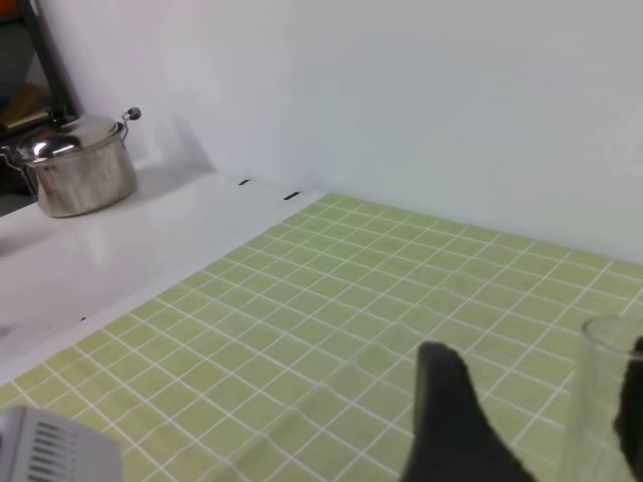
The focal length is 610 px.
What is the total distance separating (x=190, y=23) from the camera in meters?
1.07

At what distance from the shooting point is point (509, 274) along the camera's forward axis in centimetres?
70.1

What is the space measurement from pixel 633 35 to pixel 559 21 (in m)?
0.07

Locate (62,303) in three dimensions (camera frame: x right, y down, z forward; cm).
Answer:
(-34.5, 6.3, 85.6)

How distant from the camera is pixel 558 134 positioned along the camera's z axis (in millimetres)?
677

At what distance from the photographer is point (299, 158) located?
102.6 cm

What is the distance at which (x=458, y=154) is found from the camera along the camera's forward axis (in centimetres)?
78.6

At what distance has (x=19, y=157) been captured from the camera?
1141 mm

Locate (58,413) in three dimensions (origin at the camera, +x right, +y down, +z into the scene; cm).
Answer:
(-25.8, 15.8, 63.1)

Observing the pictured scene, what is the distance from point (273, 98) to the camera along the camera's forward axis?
3.282 feet

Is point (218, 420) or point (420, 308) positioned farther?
point (420, 308)

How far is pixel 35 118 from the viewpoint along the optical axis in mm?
1635

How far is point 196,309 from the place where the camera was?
29.99 inches

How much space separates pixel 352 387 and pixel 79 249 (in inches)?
24.32

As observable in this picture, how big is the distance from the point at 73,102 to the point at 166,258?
0.89 meters

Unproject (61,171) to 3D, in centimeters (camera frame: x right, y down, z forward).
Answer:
(-45.4, -15.9, 112.2)

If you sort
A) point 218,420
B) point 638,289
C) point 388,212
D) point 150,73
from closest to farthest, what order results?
1. point 218,420
2. point 638,289
3. point 388,212
4. point 150,73

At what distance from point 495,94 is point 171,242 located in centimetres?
53.5

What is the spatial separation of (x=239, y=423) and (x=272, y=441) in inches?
1.74

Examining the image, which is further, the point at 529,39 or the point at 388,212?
the point at 388,212

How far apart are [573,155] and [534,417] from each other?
1.025 feet

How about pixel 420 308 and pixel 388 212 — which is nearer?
pixel 420 308

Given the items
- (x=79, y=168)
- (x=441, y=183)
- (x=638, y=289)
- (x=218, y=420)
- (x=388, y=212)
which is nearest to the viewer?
(x=218, y=420)
